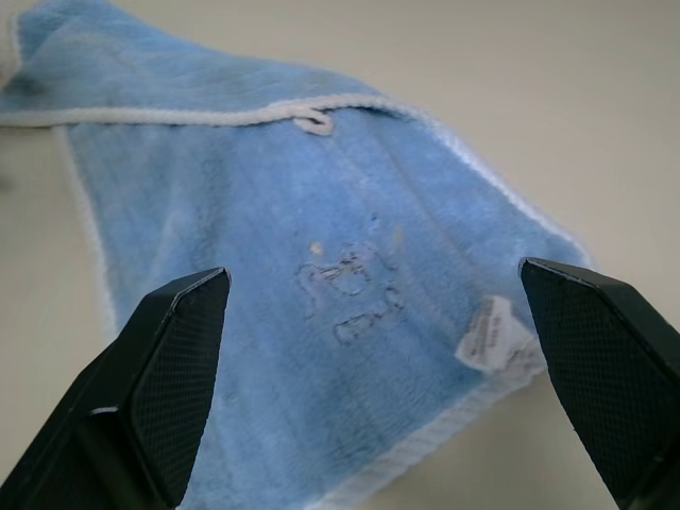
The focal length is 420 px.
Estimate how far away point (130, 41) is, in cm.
36.7
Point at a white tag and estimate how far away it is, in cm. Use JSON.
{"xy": [494, 337], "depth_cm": 16.1}
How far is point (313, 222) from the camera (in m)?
0.209
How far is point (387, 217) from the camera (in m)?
0.207
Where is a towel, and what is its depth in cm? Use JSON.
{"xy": [372, 243], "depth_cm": 19.7}
